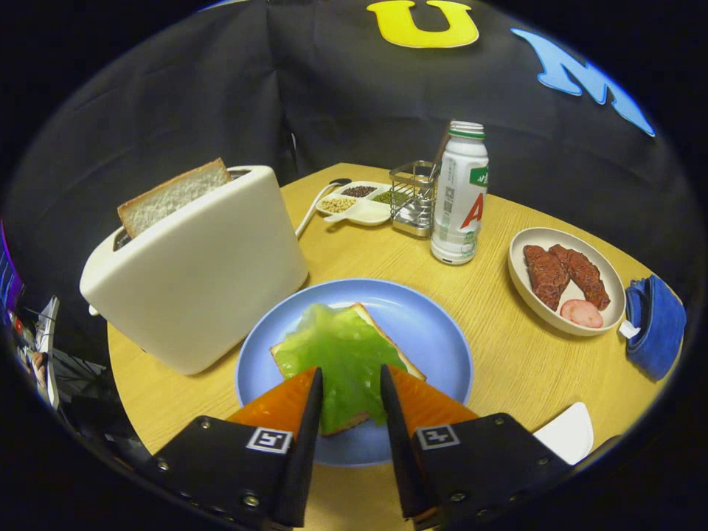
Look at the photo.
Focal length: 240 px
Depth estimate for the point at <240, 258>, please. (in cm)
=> The depth is 19.8 centimetres.
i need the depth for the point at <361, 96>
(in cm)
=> 50.5 centimetres from the camera.
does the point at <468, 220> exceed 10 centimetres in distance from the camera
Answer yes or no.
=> Yes
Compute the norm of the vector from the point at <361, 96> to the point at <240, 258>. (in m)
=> It comes to 0.636 metres.
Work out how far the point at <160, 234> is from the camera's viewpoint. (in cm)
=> Its depth is about 13.0 centimetres.
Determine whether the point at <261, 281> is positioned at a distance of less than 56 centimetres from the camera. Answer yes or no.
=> Yes
